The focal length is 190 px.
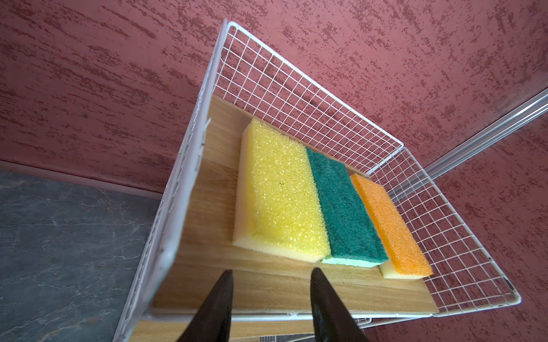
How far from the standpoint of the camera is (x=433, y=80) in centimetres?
39.5

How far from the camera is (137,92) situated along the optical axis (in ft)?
1.121

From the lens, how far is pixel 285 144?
19.2 cm

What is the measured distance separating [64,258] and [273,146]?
481mm

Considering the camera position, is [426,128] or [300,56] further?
[426,128]

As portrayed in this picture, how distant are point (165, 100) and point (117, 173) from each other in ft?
0.871

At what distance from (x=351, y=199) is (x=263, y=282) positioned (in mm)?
130

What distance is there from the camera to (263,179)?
0.145m

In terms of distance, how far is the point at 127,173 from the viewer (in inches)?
19.17

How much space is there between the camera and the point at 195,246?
11.2 centimetres

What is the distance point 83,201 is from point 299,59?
1.797 ft

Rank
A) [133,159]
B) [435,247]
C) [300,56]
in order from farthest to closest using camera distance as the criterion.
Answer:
[435,247] > [133,159] > [300,56]

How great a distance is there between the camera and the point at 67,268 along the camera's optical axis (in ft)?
1.198

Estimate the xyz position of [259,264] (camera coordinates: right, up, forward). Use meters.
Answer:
(-0.008, -0.057, 0.125)

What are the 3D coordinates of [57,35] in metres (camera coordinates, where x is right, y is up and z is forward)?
(-0.304, 0.178, 0.273)

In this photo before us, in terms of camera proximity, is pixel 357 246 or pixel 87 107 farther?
pixel 87 107

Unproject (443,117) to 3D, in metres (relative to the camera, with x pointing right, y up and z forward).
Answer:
(0.428, 0.123, 0.479)

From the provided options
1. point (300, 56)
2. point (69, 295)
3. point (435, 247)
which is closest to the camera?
point (300, 56)

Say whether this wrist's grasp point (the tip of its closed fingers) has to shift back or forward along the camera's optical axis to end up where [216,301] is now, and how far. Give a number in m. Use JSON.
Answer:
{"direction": "back", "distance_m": 0.021}

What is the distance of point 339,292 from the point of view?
15.2 centimetres

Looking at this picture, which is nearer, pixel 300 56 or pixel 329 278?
pixel 329 278

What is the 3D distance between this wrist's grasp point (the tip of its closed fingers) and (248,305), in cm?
2.5

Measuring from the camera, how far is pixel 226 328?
8.2 centimetres

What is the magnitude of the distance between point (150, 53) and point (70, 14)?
0.095m

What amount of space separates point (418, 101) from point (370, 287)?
0.427m

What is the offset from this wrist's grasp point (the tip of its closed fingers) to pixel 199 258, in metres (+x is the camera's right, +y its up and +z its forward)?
(-0.040, 0.004, 0.015)

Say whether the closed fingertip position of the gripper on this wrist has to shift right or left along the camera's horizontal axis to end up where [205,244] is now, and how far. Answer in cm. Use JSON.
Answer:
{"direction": "left", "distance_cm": 3.9}
